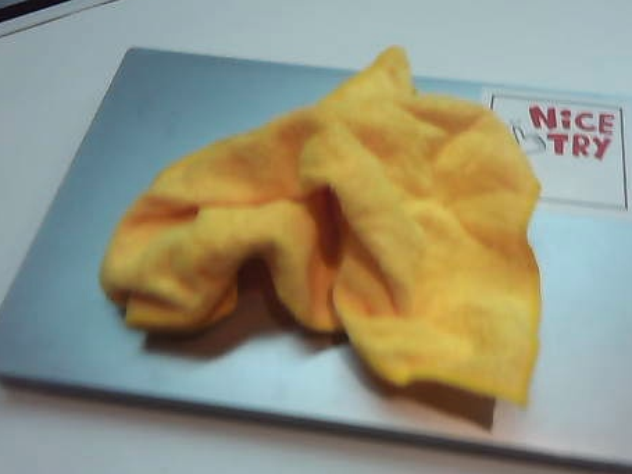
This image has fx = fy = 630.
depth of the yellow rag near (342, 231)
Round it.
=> 29 cm
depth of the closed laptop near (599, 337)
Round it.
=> 29 cm
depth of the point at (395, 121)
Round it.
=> 30 cm
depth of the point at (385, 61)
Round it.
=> 35 cm
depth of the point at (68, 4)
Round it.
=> 48 cm
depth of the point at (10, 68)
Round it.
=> 45 cm
